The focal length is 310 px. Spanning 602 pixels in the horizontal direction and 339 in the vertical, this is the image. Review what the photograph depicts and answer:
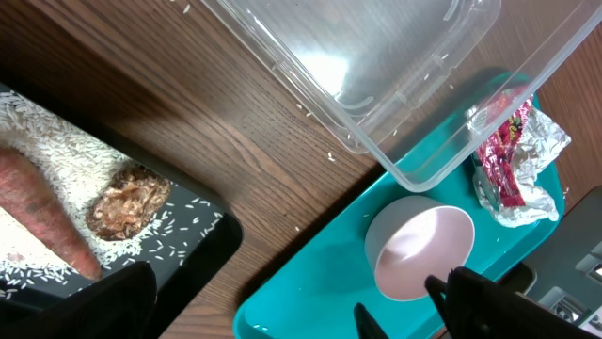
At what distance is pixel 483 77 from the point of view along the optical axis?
30.8cm

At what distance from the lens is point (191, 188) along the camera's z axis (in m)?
0.238

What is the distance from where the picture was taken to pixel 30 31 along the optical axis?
0.183m

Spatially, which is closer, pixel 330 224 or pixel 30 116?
pixel 30 116

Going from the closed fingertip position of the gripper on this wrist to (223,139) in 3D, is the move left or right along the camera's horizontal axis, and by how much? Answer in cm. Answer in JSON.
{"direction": "left", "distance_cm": 6.3}

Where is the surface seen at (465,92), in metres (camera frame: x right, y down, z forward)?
(0.165, -0.079, 0.308)

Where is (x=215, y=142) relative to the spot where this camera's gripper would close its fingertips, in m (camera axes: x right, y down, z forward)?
(-0.069, -0.056, 0.152)

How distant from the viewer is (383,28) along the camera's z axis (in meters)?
0.252

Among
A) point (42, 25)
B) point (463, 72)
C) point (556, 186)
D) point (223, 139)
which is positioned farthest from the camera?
point (556, 186)

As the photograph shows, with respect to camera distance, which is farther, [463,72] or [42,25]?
[463,72]

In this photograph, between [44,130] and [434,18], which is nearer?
[44,130]

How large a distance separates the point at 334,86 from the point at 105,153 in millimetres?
183

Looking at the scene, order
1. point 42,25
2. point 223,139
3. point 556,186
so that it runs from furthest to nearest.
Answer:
point 556,186 → point 223,139 → point 42,25

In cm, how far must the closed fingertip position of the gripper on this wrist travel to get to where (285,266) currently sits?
22.5

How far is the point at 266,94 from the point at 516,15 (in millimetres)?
255

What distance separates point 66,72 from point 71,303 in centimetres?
19.0

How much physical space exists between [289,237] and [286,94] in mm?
144

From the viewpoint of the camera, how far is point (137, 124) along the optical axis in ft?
0.730

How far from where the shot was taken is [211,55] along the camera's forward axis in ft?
0.719

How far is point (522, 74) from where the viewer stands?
0.200 metres

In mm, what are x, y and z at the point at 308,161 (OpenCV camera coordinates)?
(6, -8, 282)

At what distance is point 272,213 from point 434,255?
8.18 inches

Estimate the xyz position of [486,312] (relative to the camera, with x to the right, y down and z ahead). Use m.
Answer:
(0.046, 0.035, 0.076)

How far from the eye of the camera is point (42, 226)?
0.204 meters

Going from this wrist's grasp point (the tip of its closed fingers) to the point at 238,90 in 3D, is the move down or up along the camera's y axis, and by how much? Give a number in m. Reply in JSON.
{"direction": "up", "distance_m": 0.095}

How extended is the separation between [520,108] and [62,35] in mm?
377

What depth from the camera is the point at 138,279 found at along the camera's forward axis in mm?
86
